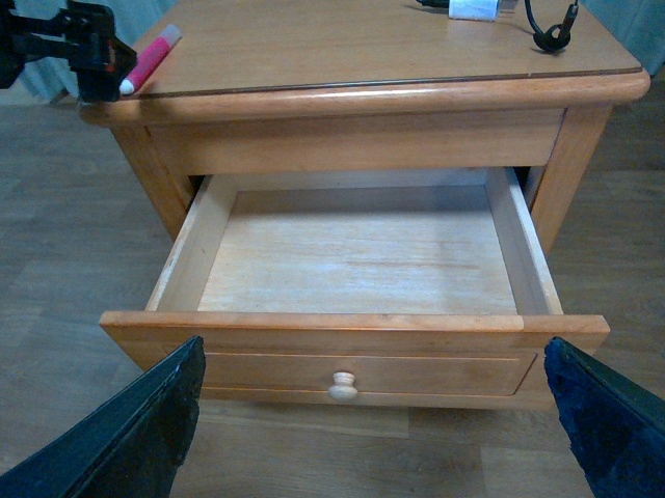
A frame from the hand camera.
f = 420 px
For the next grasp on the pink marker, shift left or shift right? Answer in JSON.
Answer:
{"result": "left"}
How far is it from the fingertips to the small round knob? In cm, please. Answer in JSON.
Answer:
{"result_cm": 25.4}
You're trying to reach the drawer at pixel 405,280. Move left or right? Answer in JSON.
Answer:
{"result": "right"}
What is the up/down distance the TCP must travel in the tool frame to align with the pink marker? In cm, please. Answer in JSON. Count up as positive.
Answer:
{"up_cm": 3.5}
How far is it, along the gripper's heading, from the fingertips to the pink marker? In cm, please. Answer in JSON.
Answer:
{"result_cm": 36.9}
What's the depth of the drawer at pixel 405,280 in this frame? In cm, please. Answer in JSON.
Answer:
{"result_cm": 44.0}
